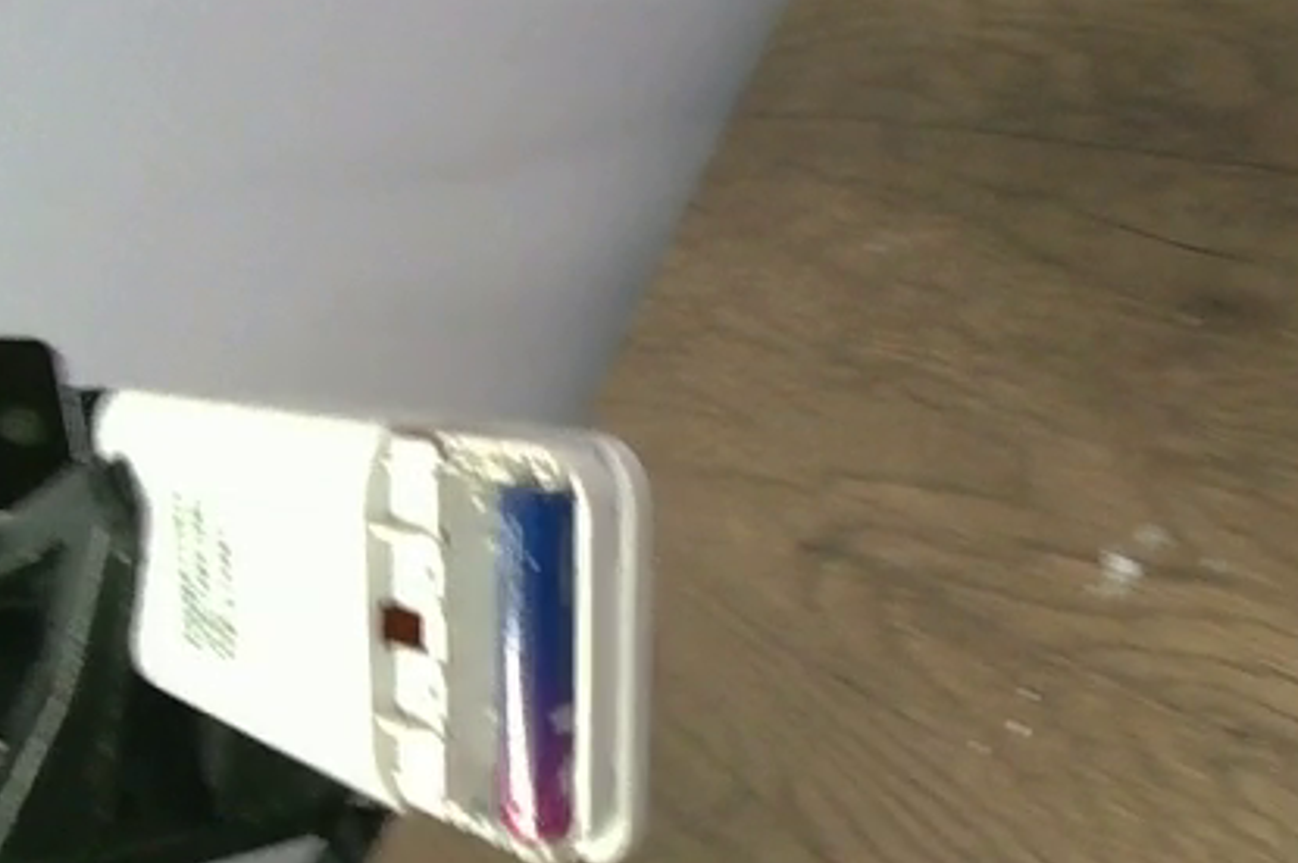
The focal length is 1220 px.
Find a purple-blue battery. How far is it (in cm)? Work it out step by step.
Pixel: (536, 517)
Endpoints: (536, 486), (536, 839)
Size in the image = 839 − 486 = 353 px
Physical size ≈ 4.2 cm
Depth = focal length × physical size / size in the image = 1220 × 4.2 / 353 = 14.5 cm
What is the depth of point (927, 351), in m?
0.495
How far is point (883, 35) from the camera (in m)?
0.574
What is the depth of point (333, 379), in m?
0.651
